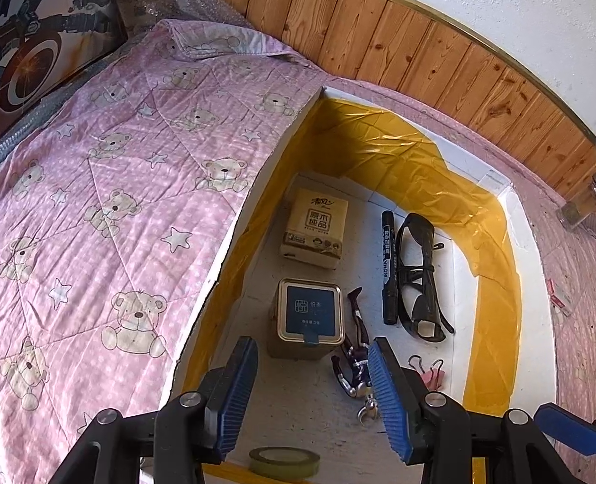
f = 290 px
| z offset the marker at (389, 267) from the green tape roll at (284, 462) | 108 mm. |
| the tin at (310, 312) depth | 194 mm. |
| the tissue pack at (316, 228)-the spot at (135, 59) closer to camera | The tissue pack at (316, 228). |
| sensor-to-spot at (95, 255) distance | 231 mm. |
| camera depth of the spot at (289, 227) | 265 mm. |
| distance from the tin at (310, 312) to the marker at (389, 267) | 119 mm. |
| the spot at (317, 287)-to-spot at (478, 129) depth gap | 339 mm. |
